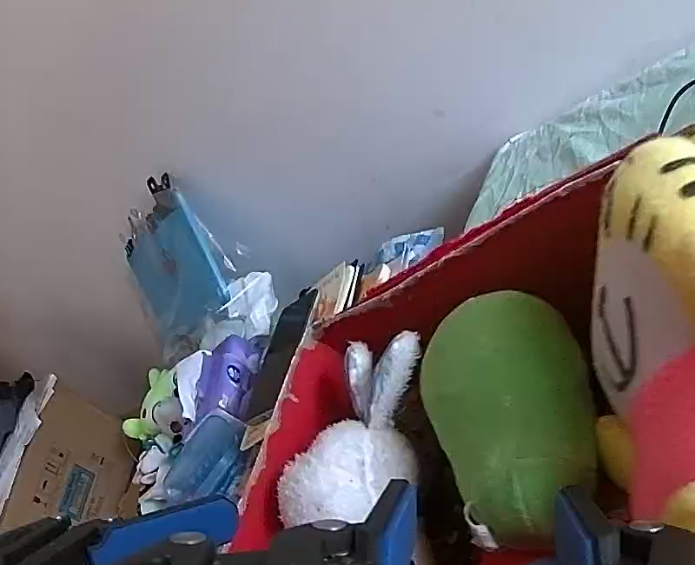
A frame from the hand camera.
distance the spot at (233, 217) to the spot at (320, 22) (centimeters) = 38.1
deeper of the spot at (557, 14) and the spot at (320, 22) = spot at (320, 22)
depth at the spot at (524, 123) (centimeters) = 69.3
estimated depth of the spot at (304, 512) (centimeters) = 29.3
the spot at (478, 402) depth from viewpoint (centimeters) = 25.9
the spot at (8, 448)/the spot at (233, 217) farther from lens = spot at (8, 448)
